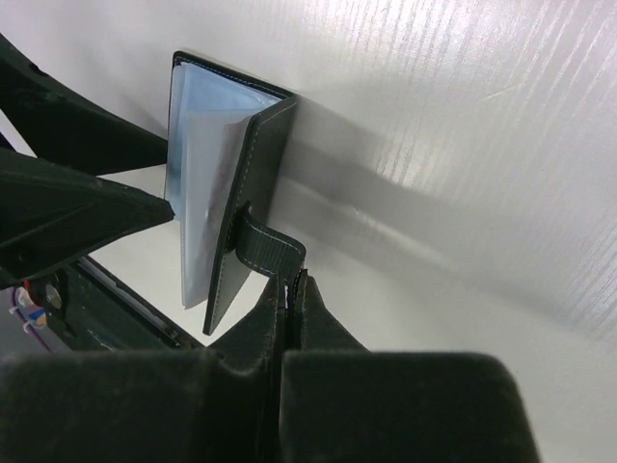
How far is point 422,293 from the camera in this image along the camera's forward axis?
0.616ft

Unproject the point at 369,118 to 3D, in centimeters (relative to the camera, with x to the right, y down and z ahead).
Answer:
(2.7, -5.3, 17.5)

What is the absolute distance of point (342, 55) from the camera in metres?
0.17

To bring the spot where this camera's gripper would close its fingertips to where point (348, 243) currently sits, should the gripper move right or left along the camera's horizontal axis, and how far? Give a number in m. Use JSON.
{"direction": "right", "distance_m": 0.026}

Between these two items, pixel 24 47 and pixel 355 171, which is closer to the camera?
pixel 355 171

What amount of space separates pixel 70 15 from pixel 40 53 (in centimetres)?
5.8

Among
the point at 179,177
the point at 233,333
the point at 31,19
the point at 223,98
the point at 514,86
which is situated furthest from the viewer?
the point at 31,19

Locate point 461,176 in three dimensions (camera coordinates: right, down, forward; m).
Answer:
(0.064, -0.025, 0.161)

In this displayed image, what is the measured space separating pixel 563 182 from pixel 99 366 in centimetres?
16.2

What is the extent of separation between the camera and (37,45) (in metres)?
0.30

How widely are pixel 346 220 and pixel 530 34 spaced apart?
109 mm

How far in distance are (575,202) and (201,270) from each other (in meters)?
0.16

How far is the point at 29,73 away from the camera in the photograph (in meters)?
0.19

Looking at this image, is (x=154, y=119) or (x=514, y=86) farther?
(x=154, y=119)

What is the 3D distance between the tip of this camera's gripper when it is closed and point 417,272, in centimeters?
6.9

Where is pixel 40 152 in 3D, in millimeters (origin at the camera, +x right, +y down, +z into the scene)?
(-159, -47, 220)

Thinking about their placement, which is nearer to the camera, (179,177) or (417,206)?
(417,206)

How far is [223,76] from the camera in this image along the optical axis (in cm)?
20.6

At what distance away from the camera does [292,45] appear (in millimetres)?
184

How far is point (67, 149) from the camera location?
22.1cm

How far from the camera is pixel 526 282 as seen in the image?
160 mm

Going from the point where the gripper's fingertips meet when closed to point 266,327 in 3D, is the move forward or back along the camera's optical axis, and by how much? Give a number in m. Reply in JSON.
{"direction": "back", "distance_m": 0.057}

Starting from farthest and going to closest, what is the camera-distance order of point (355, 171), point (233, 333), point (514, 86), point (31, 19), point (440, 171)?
point (31, 19) > point (355, 171) > point (440, 171) > point (514, 86) > point (233, 333)

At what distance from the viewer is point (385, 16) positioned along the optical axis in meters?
0.16

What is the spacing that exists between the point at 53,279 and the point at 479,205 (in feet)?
1.42

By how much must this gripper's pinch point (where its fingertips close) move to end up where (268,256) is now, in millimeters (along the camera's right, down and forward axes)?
(-11, -11, 1)
